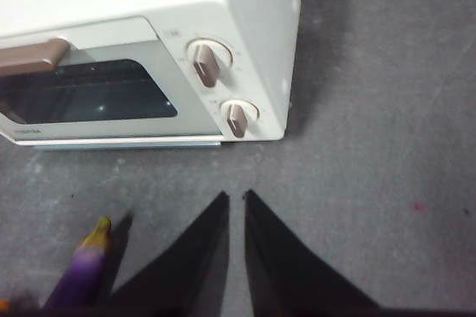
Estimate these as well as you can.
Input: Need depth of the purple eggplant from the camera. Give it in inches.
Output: The purple eggplant sits about 13.7in away.
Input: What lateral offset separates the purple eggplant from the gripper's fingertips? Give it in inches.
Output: Close to 5.7in left.
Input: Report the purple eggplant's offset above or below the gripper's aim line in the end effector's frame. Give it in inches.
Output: Offset is 8.1in down.
